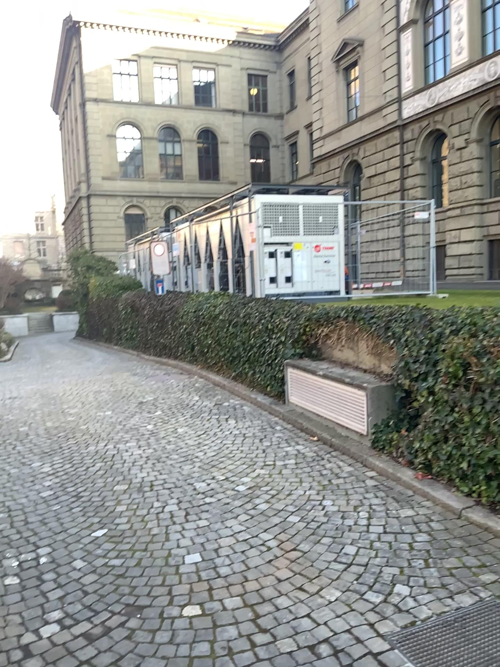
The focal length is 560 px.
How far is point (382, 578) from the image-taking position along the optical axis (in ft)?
9.59

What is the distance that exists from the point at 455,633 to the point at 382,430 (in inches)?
91.5

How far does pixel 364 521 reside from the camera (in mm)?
3578

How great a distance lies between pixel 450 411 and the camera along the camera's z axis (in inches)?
156

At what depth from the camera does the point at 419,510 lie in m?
3.66

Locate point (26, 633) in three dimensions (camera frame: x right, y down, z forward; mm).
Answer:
(-1064, 1465, 2652)

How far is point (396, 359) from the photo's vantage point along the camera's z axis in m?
4.82

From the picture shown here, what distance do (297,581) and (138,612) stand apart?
833 mm

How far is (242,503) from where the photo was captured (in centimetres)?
400

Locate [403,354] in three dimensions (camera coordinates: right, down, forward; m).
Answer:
(1.31, 0.24, 4.69)

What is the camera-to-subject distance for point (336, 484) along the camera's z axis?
166 inches

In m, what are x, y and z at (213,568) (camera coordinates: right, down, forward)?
(-0.20, 1.37, 3.14)

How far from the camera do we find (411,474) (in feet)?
13.9

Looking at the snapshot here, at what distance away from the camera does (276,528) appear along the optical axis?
11.7ft
